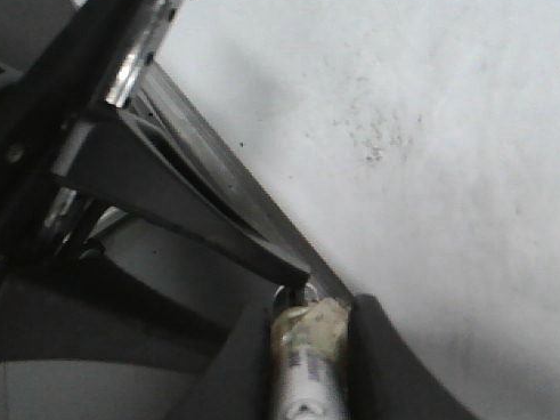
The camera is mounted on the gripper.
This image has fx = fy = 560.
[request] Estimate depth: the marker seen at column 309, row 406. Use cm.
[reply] Around 8.0 centimeters.
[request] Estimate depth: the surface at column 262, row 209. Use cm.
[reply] Around 27.3 centimeters.
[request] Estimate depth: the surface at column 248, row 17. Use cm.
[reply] Around 26.8 centimeters.
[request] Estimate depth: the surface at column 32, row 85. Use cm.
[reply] Around 14.5 centimeters.
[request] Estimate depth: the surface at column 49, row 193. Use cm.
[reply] Around 16.0 centimeters.
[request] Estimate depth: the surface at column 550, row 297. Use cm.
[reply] Around 17.6 centimeters.
